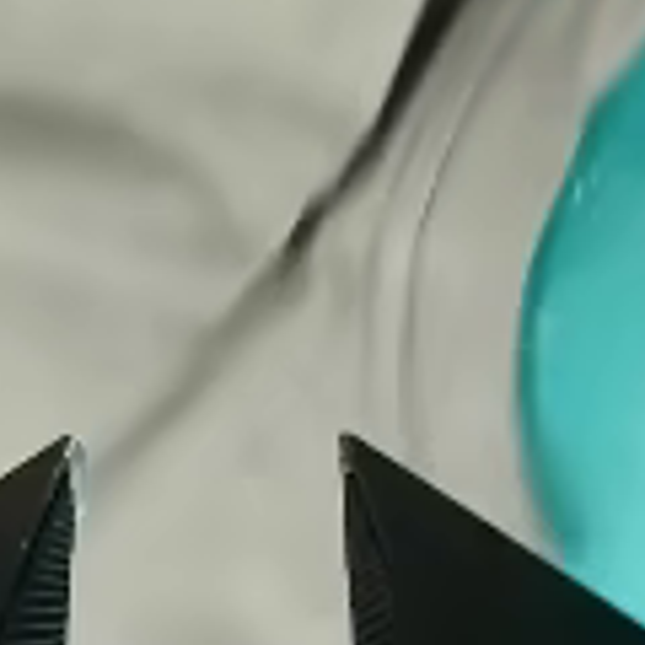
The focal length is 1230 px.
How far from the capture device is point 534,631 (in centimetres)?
11.3

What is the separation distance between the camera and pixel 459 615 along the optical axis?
11.7 centimetres

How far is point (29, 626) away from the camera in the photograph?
13.7cm

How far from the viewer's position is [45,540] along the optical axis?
0.142 meters

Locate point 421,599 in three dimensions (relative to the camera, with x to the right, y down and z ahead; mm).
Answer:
(10, 28, 126)

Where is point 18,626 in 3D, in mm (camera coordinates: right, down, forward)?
(-33, 33, 132)

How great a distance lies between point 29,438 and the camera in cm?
29.9

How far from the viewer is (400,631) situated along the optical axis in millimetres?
135

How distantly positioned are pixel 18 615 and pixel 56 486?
0.020 meters

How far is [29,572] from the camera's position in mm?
134

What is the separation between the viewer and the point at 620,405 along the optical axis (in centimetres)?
27.7

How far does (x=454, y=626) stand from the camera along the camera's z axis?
11.7 centimetres

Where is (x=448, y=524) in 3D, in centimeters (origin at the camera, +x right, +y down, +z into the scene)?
(1.3, 2.2, 13.7)
